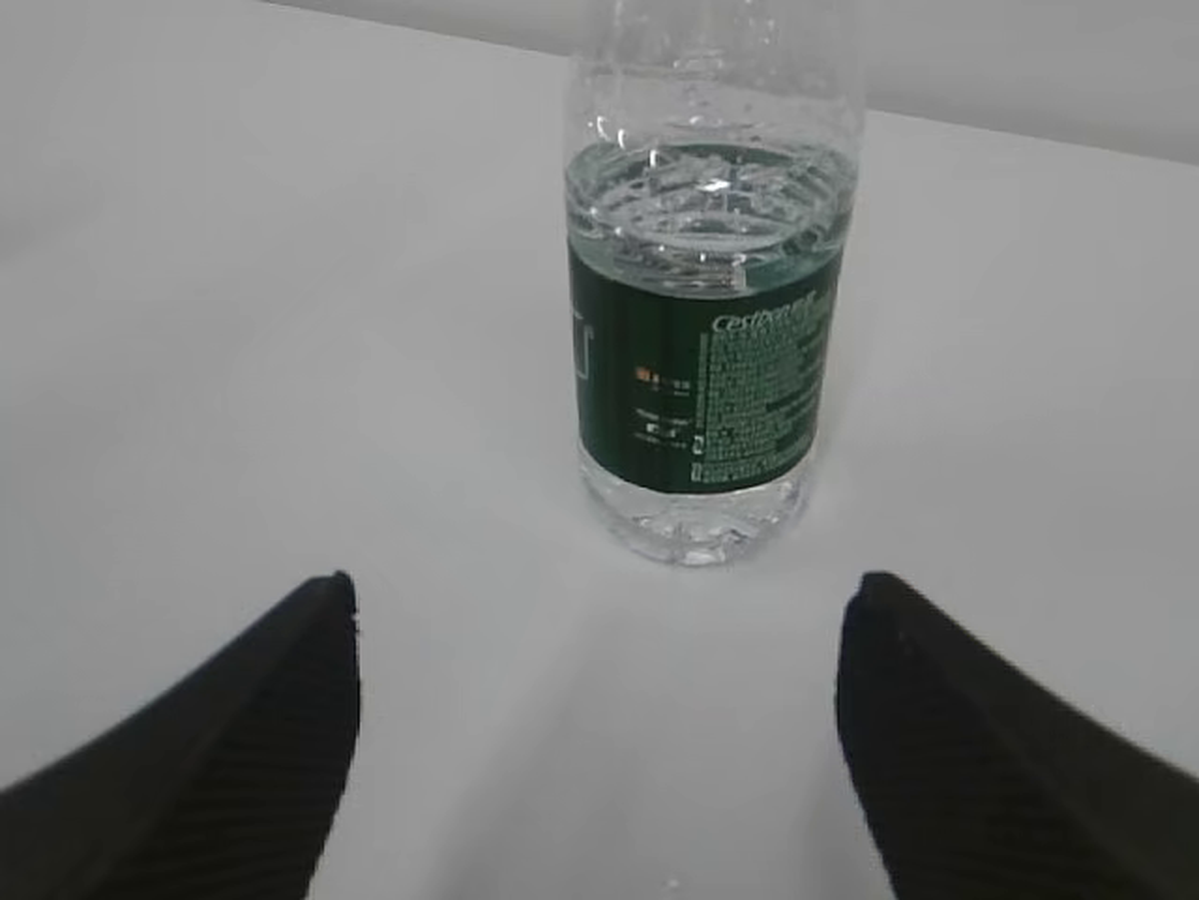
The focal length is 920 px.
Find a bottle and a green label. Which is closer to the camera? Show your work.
Bottle: at (714, 111), depth ≈ 16.8 cm
Green label: at (697, 389), depth ≈ 19.2 cm
Depths: 16.8 < 19.2
Closer: bottle
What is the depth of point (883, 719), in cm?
10.1
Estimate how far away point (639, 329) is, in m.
0.19
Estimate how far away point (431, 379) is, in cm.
28.9
